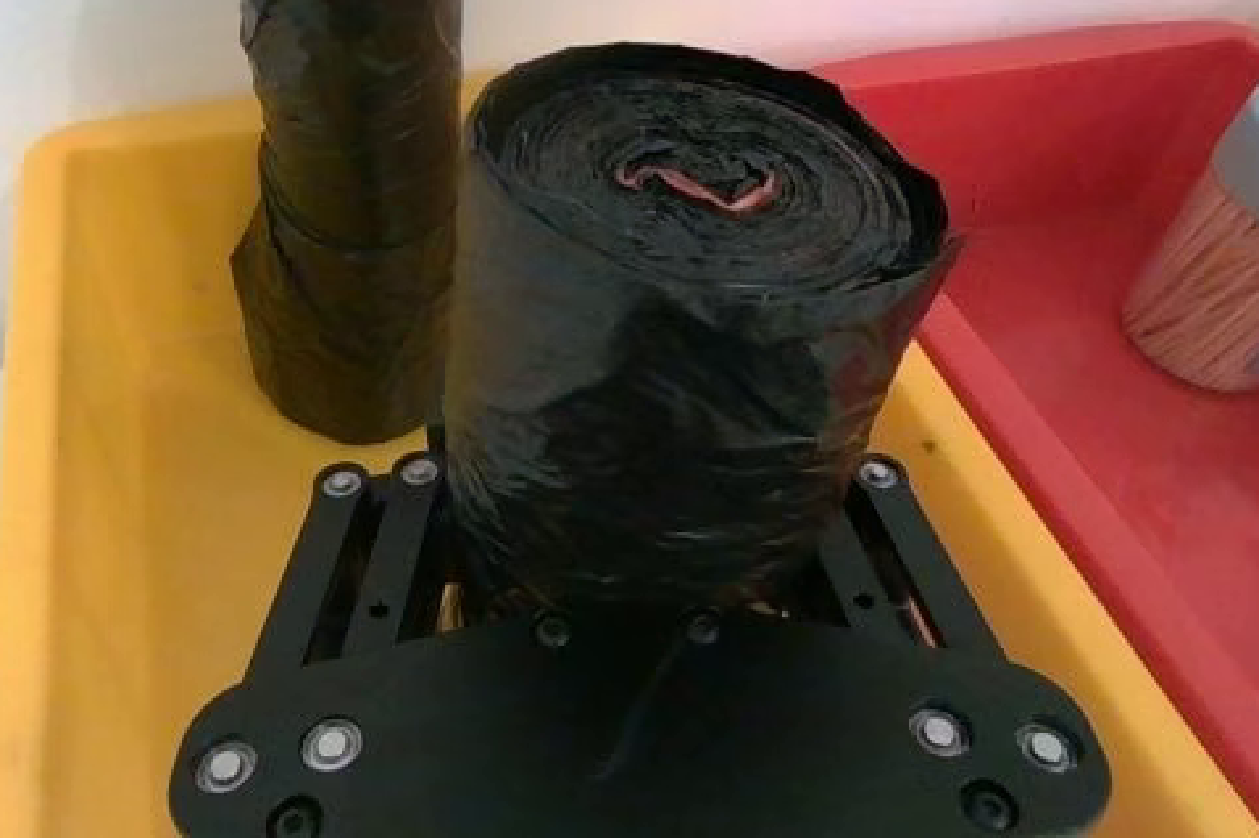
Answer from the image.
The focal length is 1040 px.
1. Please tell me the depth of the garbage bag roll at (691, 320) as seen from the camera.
9.4 cm
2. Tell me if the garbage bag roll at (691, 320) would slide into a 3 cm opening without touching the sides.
no
